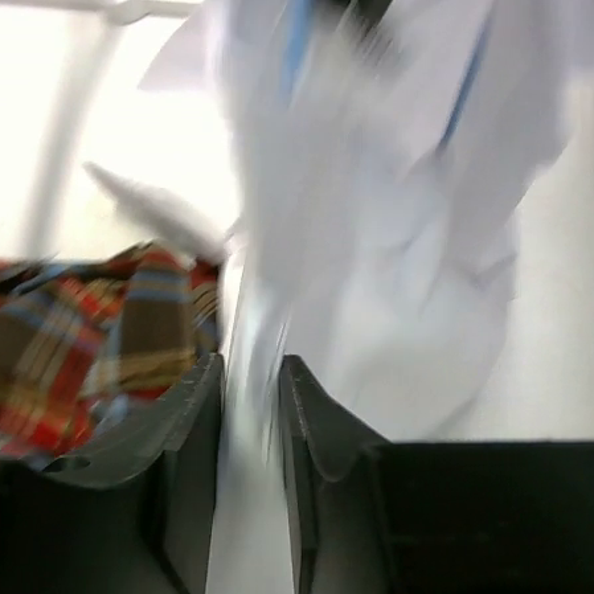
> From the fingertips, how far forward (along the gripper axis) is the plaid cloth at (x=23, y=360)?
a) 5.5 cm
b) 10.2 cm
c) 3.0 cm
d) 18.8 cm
b)
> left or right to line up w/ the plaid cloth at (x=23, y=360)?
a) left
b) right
a)
